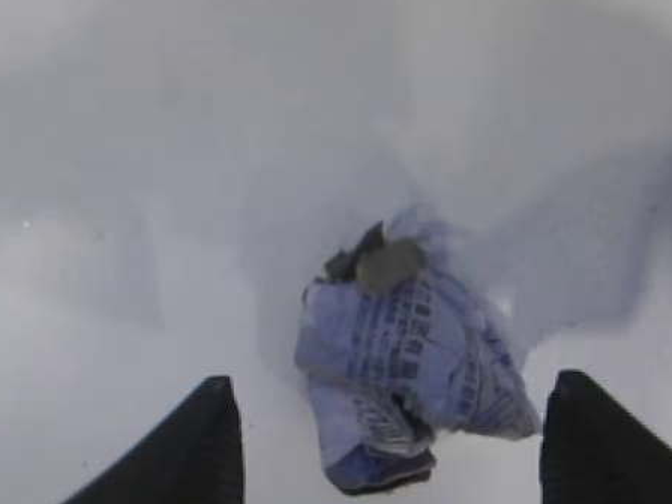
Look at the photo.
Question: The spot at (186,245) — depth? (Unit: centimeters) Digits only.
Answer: 14.4

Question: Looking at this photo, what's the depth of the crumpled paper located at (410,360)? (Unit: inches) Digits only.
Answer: 4.8

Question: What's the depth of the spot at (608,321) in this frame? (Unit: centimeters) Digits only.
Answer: 14.1

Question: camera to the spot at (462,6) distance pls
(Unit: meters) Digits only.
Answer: 0.129

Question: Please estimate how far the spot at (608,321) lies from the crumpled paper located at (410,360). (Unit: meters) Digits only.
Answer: 0.046

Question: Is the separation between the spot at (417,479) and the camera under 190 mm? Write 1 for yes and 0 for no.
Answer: 1

